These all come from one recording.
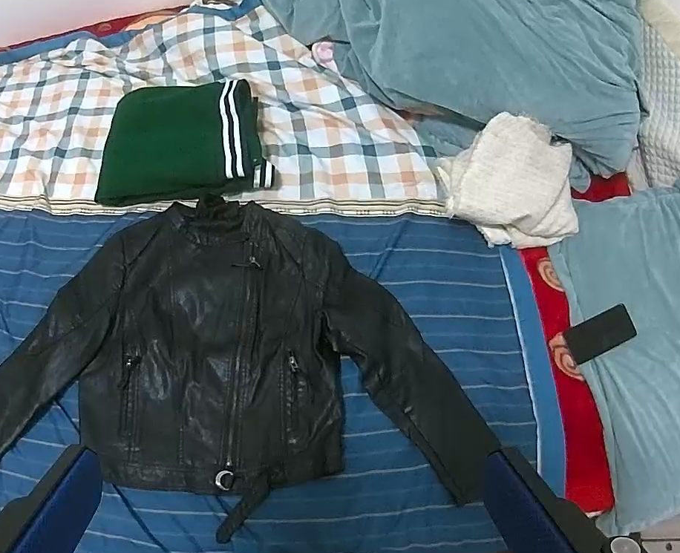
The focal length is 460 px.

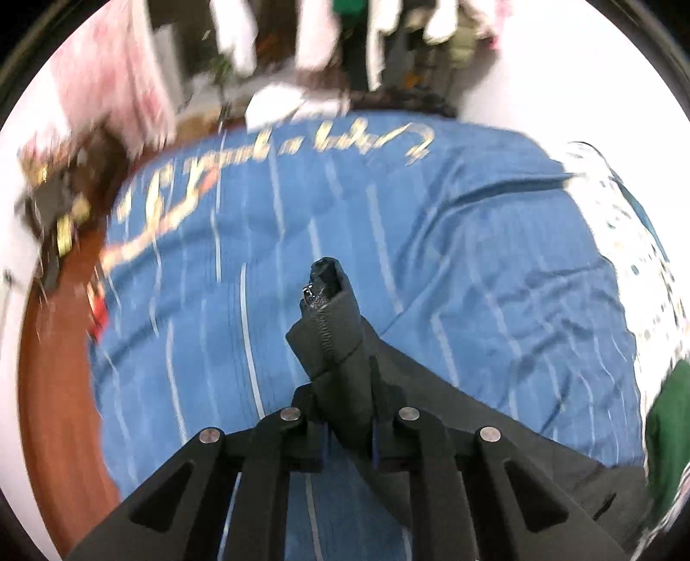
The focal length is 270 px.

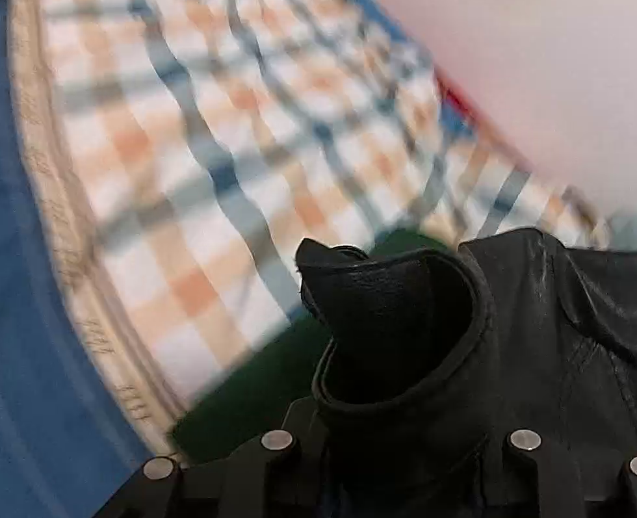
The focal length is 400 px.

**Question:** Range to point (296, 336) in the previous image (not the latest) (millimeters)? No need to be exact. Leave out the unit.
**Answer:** 79

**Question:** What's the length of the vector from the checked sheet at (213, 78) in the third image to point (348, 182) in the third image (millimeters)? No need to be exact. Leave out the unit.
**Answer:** 176

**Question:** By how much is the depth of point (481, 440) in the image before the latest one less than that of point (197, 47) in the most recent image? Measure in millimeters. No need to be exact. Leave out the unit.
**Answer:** 306

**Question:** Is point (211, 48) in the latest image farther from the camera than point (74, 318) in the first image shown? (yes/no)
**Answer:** no

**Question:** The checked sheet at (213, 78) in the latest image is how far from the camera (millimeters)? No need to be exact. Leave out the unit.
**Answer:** 364

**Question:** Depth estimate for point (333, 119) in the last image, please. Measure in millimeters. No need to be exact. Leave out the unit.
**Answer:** 429

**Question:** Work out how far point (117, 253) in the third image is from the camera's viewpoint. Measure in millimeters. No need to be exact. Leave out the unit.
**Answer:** 252

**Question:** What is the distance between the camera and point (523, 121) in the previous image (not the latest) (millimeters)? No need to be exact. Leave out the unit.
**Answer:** 875

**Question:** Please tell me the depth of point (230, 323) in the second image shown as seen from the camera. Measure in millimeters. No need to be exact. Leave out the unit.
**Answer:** 232

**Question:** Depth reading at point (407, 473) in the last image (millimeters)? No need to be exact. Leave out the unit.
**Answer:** 81

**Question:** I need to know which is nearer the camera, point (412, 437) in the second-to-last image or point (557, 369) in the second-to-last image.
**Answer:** point (412, 437) in the second-to-last image

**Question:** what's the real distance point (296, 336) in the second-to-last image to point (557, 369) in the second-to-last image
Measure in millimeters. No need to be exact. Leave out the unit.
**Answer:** 340

